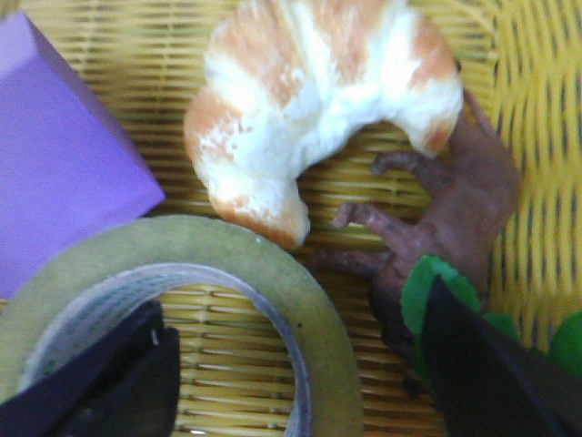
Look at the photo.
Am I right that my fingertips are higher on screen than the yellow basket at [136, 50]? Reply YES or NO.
NO
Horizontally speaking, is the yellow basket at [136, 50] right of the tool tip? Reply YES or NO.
NO
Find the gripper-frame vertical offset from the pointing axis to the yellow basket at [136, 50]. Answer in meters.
up: 0.066 m
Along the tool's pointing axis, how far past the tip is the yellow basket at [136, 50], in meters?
~0.121 m
